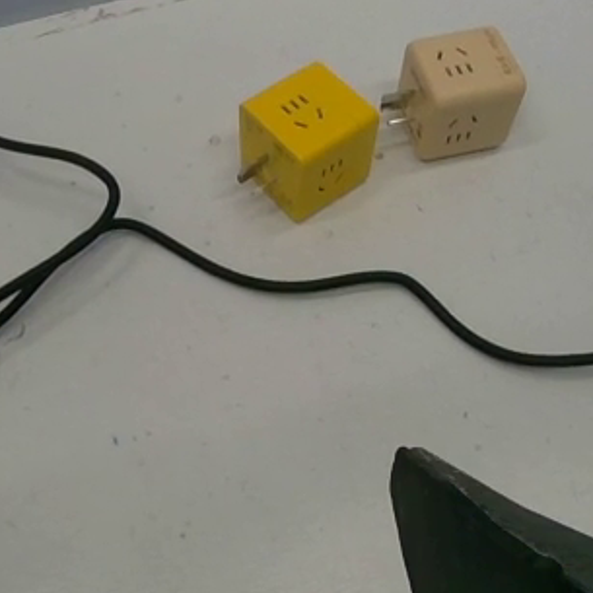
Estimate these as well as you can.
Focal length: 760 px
Query: I need the width of the yellow cube seen at [306, 131]. Roughly is fine.
Result: 0.08 m
Query: Camera distance of the beige plug? Roughly is fine.
Result: 0.44 m
